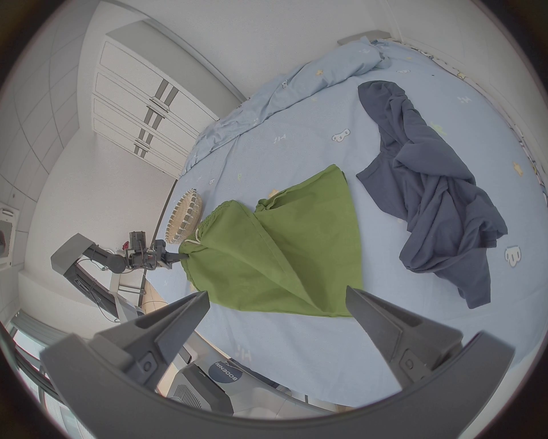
**Question:** Distance from the point at (378, 152) to the point at (393, 285)? Measure in millimeters.
**Answer:** 262

**Question:** I'm wondering how far the point at (170, 187) is from the point at (275, 345). Measure in millimeters.
**Answer:** 4052

**Question:** What distance is the point at (247, 245) from the camera at? Measure in millimeters.
**Answer:** 301

**Question:** which is nearer, the point at (154, 162) or the point at (225, 145)
**Answer:** point at (225, 145)

**Question:** Which one is closer to the lens, the point at (170, 187) or the point at (378, 152), in this image?
**Answer:** point at (378, 152)

